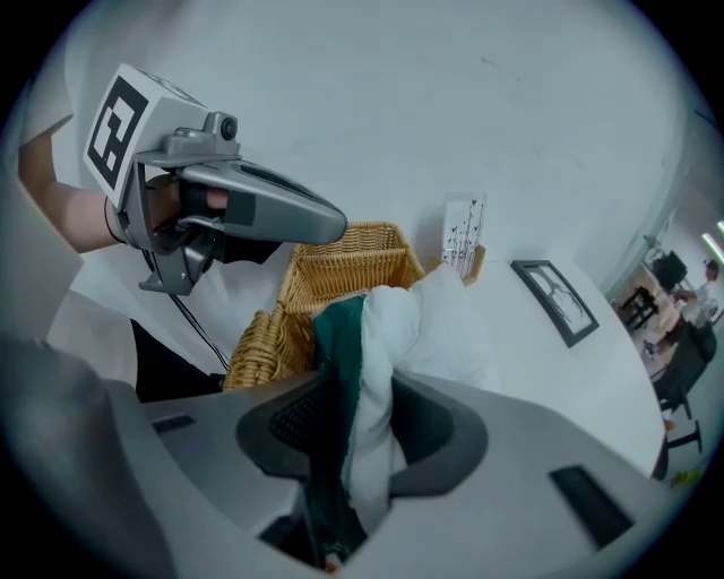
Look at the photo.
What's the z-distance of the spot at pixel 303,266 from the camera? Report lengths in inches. ~6.9 inches
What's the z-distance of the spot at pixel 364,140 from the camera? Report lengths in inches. ~6.3 inches
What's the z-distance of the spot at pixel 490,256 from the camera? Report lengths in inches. ~11.4 inches
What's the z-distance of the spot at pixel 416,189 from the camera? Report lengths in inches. ~8.0 inches
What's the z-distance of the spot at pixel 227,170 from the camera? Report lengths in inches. ~3.0 inches
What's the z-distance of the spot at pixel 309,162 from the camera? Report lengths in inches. ~6.7 inches
